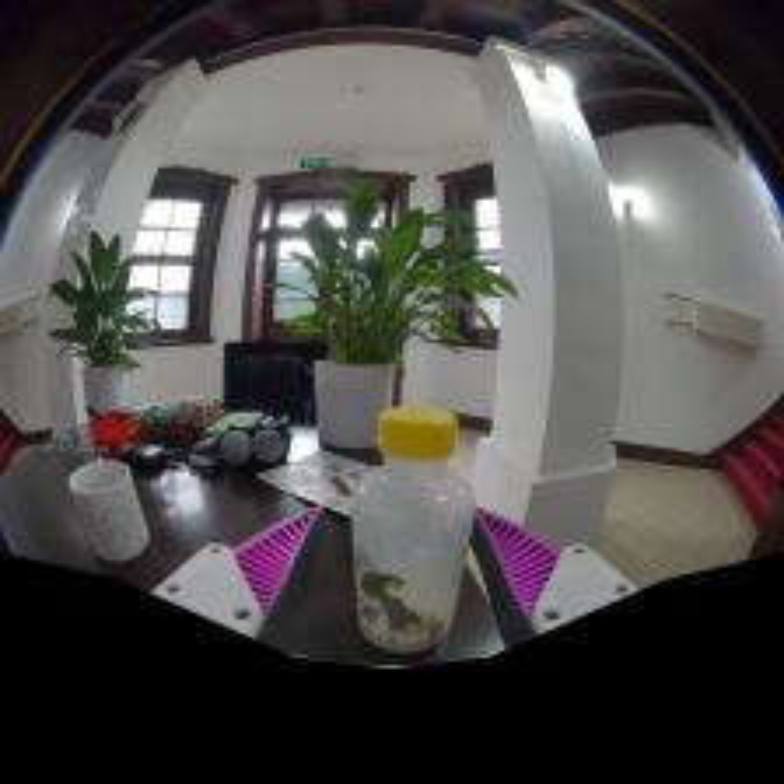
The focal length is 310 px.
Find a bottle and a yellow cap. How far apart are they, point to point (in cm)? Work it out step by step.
Bottle: at (411, 519), depth ≈ 13.2 cm
Yellow cap: at (404, 432), depth ≈ 14.0 cm
Gap across the image ≈ 4.0 cm
Depth gap = 14.0 - 13.2 = 0.8 cm
Distance = sqrt(gap across the image^2 + depth gap^2) = sqrt(4.0^2 + 0.8^2) = 4.1 cm
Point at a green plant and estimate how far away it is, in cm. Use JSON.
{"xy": [404, 288], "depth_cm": 57.6}
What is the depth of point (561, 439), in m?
1.02
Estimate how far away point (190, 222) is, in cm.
268.9
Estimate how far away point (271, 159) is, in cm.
271.5
